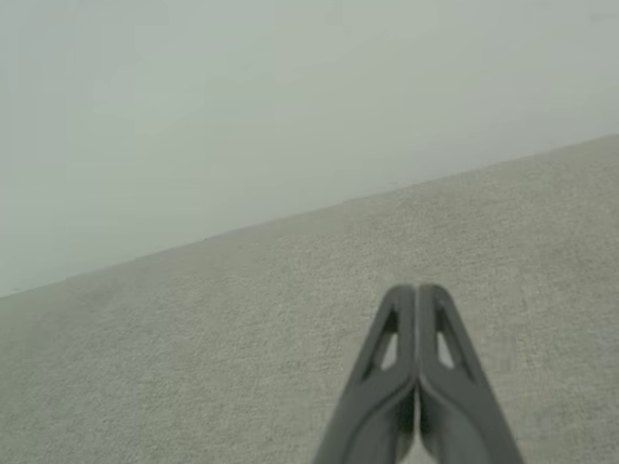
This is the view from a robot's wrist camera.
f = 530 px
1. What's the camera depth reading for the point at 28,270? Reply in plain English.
36 inches, roughly.
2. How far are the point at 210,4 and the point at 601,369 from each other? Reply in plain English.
Looks like 22 inches.
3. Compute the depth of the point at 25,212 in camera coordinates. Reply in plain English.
Looks like 33 inches.
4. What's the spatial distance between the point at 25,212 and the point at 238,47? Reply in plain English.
About 17 inches, straight-line.
